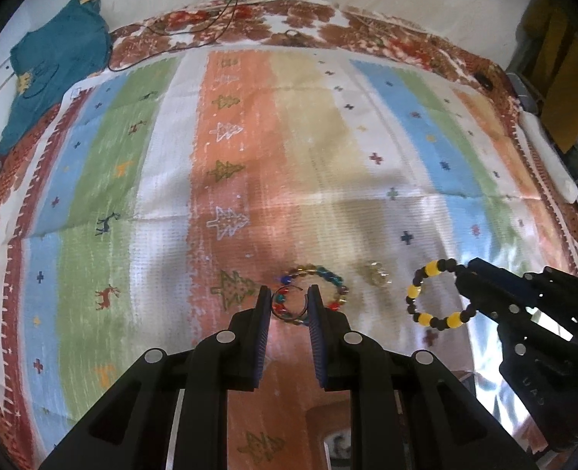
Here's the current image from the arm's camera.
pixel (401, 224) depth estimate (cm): 24.9
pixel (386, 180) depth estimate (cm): 27.1
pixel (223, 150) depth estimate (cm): 26.6
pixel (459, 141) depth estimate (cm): 35.3
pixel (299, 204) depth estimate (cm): 24.7
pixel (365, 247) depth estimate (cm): 23.5
